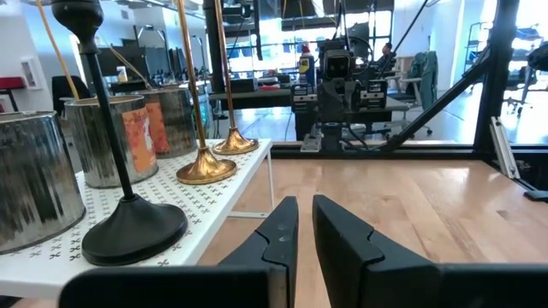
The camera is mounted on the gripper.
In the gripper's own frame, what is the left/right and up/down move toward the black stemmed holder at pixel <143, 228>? Left: 3.9 inches, down: 2.0 inches.
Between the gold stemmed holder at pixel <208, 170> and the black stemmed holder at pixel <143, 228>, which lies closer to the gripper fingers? The black stemmed holder.
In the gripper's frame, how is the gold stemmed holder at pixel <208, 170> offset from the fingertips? Left: 3.2 inches, down: 2.3 inches, forward: 6.7 inches.
